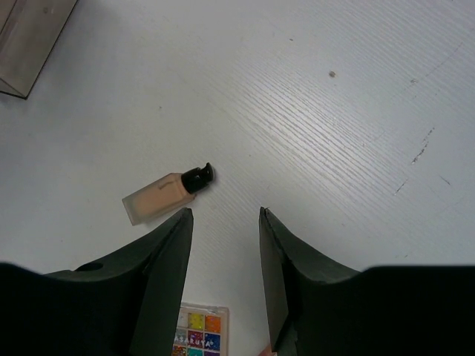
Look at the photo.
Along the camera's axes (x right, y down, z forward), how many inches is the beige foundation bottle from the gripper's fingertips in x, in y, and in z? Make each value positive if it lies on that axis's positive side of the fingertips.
(-2.2, -0.4, 5.6)
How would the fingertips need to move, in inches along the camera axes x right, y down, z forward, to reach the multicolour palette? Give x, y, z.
(-1.3, 5.5, 6.4)
